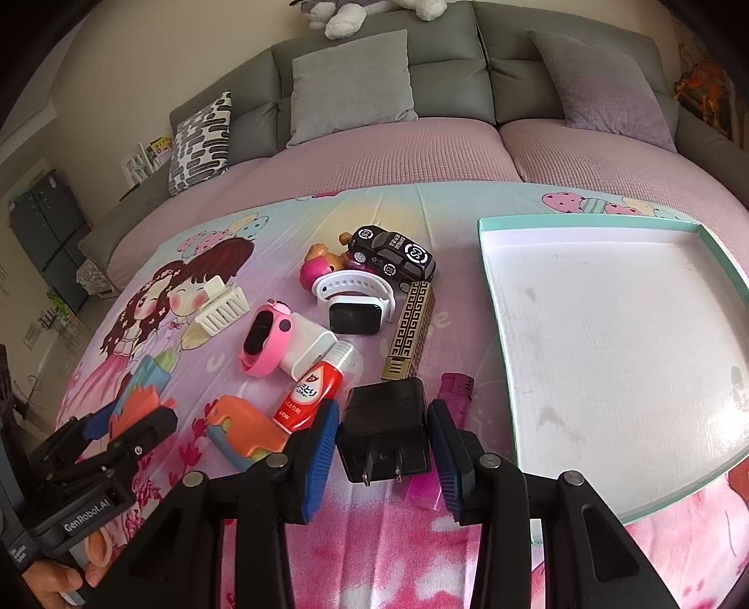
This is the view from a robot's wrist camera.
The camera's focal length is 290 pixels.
<question>If the black toy car drifted to the left in the image, would it gain clearance from the pink watch?</question>
<answer>No.</answer>
<question>Which way, left or right in the camera's view, would the pink watch move if kicked on the side turned away from the black toy car?</question>
<answer>Right.</answer>
